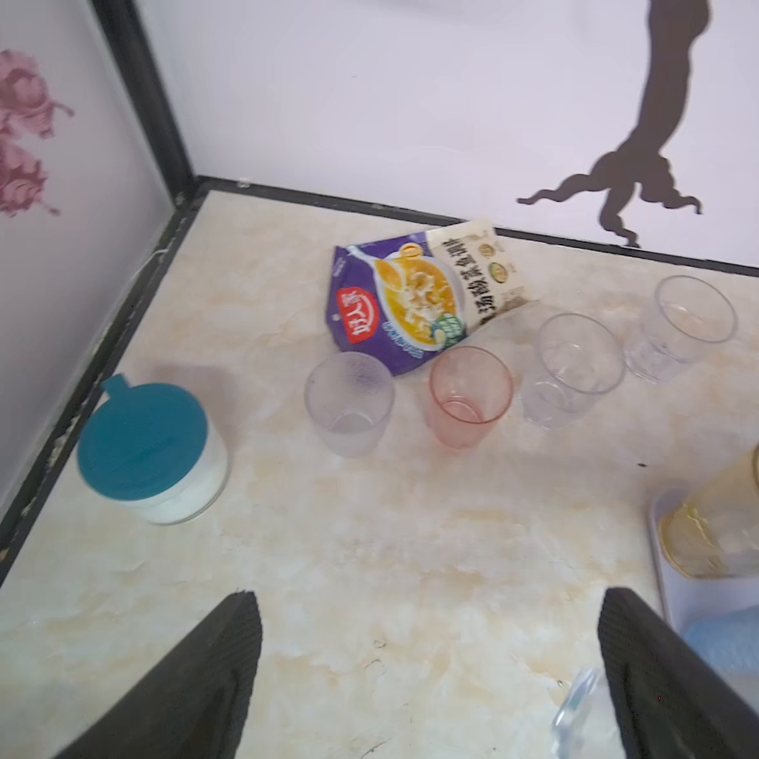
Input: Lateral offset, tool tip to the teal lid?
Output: From here, 20.0 cm left.
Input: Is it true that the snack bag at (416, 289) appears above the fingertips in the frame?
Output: Yes.
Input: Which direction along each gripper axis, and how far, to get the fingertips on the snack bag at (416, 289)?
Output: Go 0.5 cm left, 6.2 cm down and 43.1 cm forward.
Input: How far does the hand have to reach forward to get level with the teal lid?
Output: Around 20.1 cm forward.
